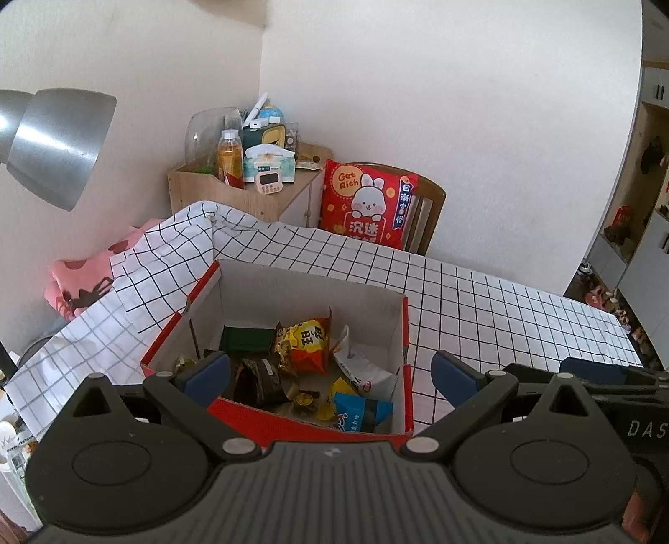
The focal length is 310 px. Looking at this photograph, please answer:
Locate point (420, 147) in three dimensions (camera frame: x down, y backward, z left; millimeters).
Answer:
(-516, -1123, -352)

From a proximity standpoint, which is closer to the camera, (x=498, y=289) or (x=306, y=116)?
(x=498, y=289)

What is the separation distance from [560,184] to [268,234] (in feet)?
3.92

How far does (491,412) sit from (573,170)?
4.633ft

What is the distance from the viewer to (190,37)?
2.017 feet

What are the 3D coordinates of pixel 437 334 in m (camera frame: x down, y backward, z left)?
(0.096, -0.517, -0.184)

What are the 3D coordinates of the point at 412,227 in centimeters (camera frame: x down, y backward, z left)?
(-21.0, -124.8, -33.3)

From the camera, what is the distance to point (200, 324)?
40.4cm

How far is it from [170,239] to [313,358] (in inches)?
17.05

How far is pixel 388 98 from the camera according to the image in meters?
1.04

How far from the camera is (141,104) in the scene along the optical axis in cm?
57.0

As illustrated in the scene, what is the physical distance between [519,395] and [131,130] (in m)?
0.82

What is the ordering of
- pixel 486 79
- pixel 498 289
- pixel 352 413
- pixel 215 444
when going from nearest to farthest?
pixel 215 444 → pixel 352 413 → pixel 498 289 → pixel 486 79

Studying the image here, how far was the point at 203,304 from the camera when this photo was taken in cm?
40.6

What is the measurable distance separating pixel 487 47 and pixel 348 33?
20.90 inches

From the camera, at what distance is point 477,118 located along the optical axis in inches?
39.02

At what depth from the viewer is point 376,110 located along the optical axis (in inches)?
42.58

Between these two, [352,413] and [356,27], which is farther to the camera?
[356,27]

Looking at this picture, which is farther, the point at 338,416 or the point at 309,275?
the point at 309,275

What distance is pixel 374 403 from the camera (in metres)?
0.34

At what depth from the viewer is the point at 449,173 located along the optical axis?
1148 mm

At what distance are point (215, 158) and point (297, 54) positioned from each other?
64.0 centimetres

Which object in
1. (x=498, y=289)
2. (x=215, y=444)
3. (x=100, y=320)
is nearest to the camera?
(x=215, y=444)
